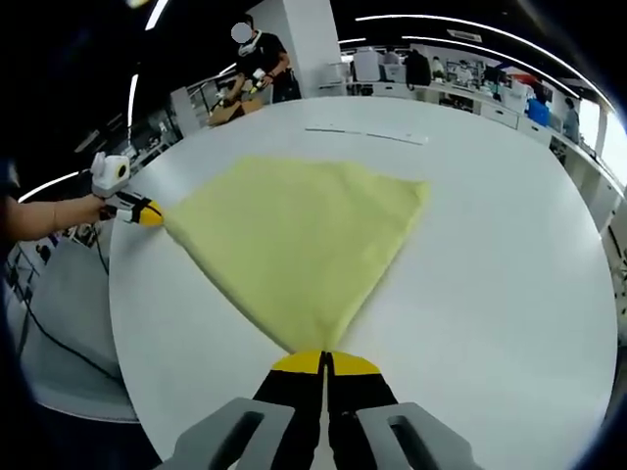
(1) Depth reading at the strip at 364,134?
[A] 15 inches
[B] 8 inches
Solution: A
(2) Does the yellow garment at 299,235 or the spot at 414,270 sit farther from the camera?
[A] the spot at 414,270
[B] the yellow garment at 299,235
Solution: B
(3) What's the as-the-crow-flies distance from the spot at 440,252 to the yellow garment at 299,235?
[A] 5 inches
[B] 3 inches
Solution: A
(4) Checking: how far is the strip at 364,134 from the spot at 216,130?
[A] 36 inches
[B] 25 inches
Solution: A
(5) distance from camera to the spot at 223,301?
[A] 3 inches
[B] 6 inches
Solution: B
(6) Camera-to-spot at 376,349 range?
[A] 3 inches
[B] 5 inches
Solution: B
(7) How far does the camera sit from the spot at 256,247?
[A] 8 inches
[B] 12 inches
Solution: A
